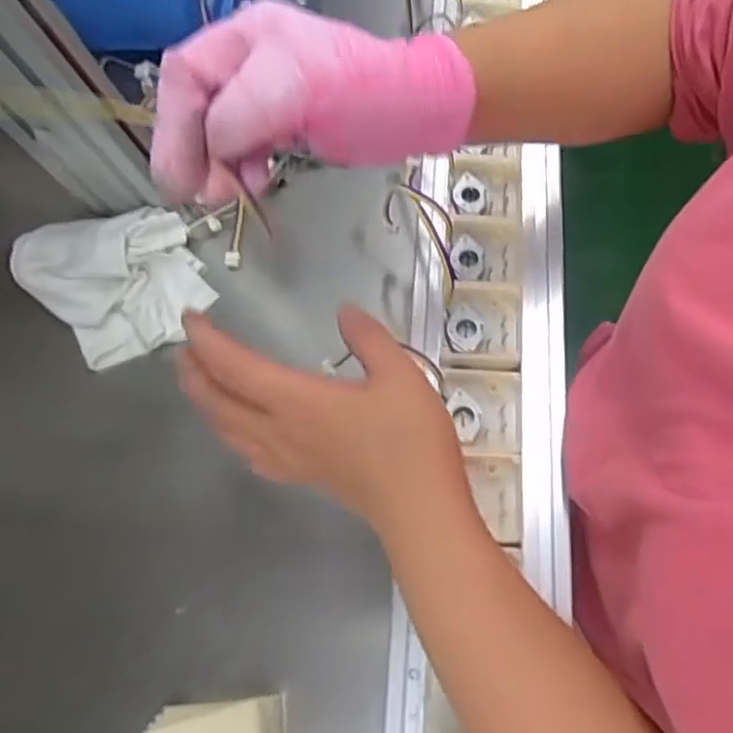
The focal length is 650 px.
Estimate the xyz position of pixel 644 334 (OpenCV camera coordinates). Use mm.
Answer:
(132, -16, 286)

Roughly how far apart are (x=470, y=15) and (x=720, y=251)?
34.8 centimetres

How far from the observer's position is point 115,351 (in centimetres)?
61.6

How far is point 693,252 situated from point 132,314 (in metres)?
0.49

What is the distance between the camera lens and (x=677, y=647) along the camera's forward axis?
0.23m

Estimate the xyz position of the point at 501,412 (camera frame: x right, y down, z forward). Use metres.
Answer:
(0.086, 0.027, 0.392)

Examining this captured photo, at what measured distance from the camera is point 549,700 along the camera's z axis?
0.859 feet

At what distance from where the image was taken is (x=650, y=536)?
0.25 metres

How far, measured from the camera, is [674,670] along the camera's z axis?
0.24 metres

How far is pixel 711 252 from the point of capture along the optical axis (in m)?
0.25

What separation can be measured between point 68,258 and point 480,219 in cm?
37.5

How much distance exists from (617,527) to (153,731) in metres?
0.33

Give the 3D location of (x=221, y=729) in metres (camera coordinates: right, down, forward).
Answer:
(-0.086, 0.231, 0.457)

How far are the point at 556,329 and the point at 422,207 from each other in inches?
7.00

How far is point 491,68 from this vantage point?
0.31 metres

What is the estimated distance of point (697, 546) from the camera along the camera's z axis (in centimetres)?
22.2

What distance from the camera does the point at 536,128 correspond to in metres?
0.34
